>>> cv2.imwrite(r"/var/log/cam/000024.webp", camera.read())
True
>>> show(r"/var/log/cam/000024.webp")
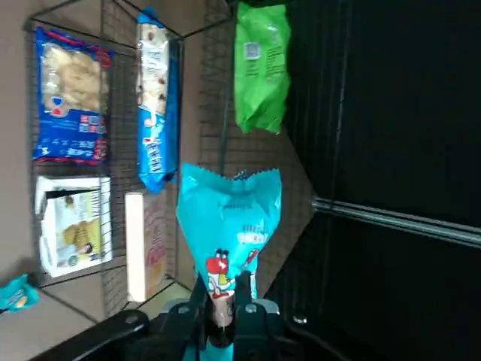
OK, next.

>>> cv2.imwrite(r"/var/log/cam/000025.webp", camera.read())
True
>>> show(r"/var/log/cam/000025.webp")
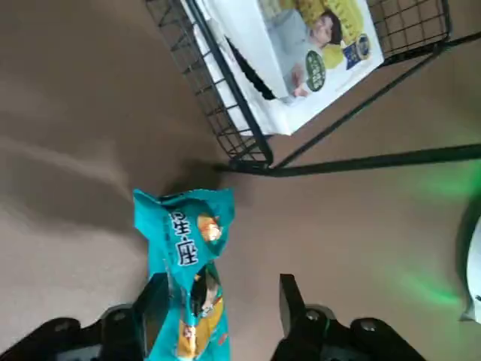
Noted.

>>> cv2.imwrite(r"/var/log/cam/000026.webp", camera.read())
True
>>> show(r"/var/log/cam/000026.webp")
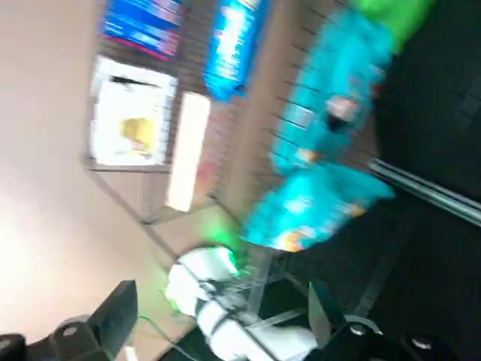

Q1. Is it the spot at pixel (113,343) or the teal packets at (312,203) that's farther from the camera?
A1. the teal packets at (312,203)

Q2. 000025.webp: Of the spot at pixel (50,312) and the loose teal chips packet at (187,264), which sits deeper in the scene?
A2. the spot at pixel (50,312)

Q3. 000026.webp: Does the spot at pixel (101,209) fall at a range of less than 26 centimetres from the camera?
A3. no

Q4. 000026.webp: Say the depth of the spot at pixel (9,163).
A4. 44.4 centimetres

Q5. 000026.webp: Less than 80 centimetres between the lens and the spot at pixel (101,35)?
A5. yes

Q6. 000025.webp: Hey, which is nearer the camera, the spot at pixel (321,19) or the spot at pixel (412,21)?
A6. the spot at pixel (321,19)

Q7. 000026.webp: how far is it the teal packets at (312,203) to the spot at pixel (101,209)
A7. 46.7 centimetres

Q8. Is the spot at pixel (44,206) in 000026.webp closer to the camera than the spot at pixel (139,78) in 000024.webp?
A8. no

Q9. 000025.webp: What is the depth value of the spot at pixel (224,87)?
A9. 14.7 centimetres

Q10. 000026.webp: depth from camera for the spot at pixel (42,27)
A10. 39.7 centimetres

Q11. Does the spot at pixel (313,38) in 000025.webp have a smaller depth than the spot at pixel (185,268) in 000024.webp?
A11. yes

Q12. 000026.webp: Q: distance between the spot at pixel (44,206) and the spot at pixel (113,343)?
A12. 48.0 centimetres

